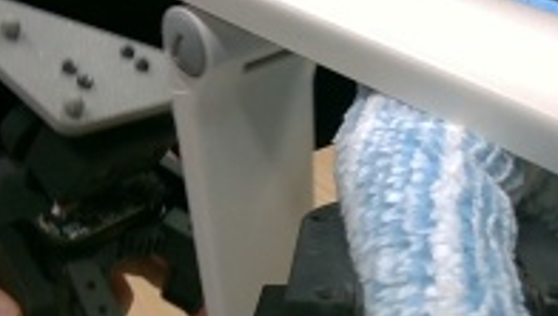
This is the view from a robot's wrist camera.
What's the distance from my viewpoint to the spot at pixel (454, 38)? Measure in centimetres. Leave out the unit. 10.0
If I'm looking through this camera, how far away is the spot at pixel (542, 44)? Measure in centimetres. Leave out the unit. 10.8
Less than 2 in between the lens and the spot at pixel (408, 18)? No.
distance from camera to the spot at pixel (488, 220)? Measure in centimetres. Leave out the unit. 8.0
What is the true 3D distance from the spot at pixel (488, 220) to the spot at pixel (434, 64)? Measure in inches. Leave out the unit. 1.0
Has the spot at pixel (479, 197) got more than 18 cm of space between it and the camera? No.
